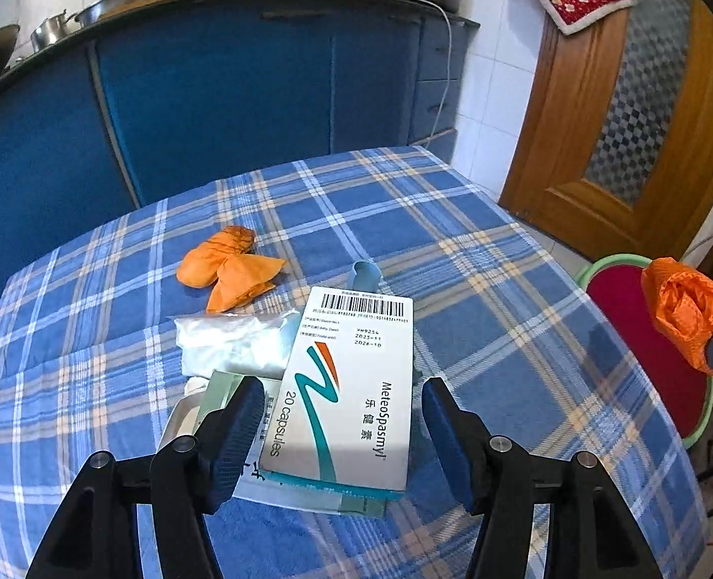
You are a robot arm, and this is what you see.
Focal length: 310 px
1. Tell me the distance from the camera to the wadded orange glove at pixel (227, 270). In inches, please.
roughly 7.2 in
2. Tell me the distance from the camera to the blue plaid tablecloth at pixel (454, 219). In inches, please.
roughly 10.1 in
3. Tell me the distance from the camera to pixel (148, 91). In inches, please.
roughly 12.4 in
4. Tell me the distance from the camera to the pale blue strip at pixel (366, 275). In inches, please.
roughly 7.0 in
